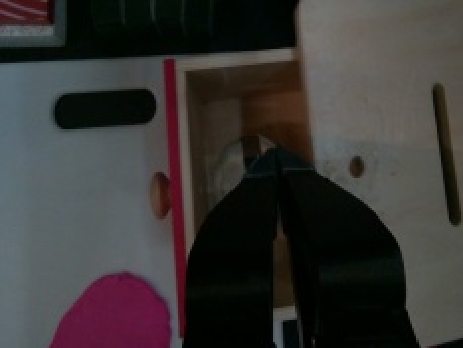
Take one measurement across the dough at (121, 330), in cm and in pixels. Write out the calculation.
True size ≈ 8.6 cm
Edge pixels: (57, 330), (170, 330)
Apparent size = 170 - 57 = 113 px
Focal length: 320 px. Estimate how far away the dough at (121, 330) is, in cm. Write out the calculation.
Depth = focal length · true size / apparent size = 320 · 8.6 / 113 = 24.4 cm
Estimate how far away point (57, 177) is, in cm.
25.1
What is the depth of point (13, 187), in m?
0.247
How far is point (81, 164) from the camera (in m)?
0.253
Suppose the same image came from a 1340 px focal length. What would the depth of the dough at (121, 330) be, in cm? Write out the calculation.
Depth = focal length · true size / apparent size = 1340 · 8.6 / 113 = 102.0 cm
